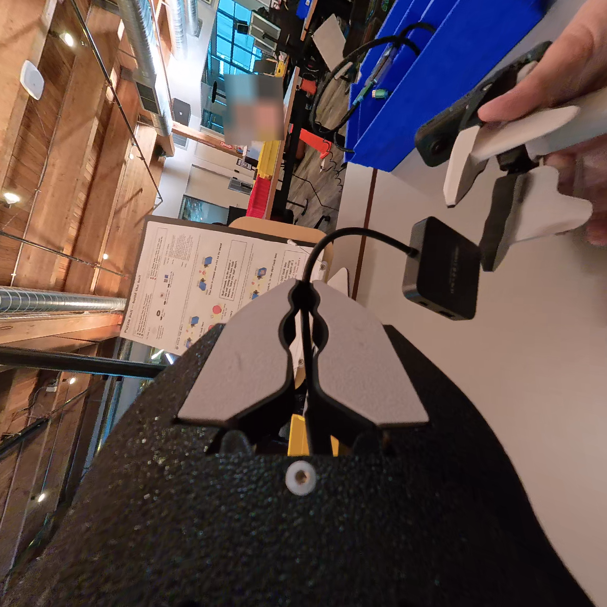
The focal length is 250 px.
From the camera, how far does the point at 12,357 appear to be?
0.664m

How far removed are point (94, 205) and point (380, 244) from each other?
5.961 meters

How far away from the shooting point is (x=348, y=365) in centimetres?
7.8

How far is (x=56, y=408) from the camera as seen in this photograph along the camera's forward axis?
180.67 inches

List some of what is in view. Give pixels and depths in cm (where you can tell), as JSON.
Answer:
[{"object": "cable", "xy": [353, 231]}, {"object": "switch", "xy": [443, 269], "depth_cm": 16.7}, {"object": "table", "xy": [492, 410], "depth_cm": 25.9}]

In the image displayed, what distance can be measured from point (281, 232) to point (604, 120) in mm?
443

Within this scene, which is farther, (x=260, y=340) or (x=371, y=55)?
(x=371, y=55)

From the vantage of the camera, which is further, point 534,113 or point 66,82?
point 66,82

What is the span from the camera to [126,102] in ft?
15.838

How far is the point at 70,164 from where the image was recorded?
3.539 meters

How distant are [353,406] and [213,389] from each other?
3.8 centimetres

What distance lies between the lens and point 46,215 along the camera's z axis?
3444mm

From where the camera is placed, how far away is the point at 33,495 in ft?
15.196

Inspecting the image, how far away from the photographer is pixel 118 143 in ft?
15.718

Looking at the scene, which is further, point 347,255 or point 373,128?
point 347,255

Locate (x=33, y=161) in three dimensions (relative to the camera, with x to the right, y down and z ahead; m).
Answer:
(-3.455, -1.816, 3.261)

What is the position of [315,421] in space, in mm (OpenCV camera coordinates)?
(4, 36, 77)

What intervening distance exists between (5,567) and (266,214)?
7.062 m
